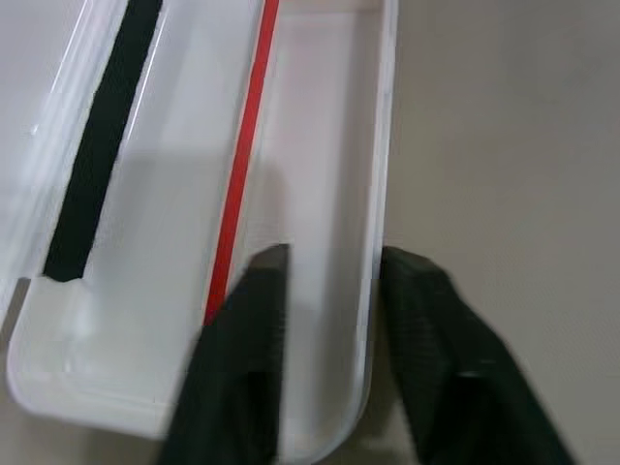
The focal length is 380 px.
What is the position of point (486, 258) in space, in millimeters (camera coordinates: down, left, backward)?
(7, -49, -105)

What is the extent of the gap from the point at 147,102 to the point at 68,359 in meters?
0.097

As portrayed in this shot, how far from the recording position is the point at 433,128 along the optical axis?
118mm

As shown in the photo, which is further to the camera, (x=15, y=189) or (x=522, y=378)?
(x=15, y=189)

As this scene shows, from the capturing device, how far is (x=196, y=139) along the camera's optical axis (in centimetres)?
14.1

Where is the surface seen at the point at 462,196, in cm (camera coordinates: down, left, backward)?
(-1.1, -4.5, -11.1)

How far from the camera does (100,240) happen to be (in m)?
0.133

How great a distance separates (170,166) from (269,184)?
0.038 metres

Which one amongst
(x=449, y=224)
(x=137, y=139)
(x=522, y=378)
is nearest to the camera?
(x=522, y=378)

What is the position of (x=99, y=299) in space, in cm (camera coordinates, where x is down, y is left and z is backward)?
(2.2, 7.2, -12.9)

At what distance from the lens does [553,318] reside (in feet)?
0.326

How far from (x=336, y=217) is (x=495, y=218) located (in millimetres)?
47

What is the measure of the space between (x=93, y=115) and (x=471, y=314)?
0.466 feet

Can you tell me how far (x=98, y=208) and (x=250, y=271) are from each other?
84 millimetres

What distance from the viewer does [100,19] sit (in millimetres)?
147

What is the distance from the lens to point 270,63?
0.142 m

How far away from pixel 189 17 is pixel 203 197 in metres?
0.073

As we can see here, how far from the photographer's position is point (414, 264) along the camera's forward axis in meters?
0.092

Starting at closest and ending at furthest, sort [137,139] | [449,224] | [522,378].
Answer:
1. [522,378]
2. [449,224]
3. [137,139]

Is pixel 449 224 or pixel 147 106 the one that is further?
pixel 147 106

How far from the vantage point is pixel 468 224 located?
0.108 metres

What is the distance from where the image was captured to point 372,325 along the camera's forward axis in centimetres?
10.2

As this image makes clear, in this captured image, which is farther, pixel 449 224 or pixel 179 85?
pixel 179 85
